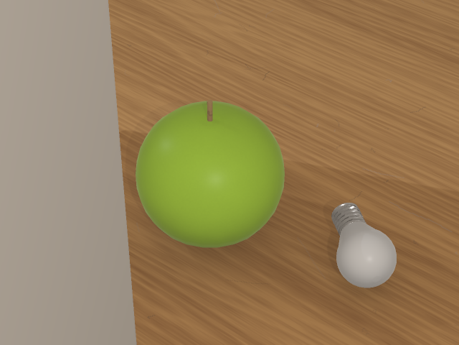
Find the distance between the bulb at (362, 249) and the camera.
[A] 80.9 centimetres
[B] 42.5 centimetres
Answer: [B] 42.5 centimetres
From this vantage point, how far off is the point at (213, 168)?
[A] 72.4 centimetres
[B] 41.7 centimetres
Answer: [B] 41.7 centimetres
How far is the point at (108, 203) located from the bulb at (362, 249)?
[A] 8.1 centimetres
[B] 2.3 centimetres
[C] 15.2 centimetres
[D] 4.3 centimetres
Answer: [C] 15.2 centimetres
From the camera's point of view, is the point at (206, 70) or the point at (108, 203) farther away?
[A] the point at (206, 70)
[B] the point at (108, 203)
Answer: [A] the point at (206, 70)
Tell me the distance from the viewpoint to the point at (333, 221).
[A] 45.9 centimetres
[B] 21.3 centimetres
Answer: [A] 45.9 centimetres
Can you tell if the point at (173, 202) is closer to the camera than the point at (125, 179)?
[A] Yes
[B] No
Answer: [A] Yes
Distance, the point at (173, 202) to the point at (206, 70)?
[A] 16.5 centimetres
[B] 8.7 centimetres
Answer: [A] 16.5 centimetres
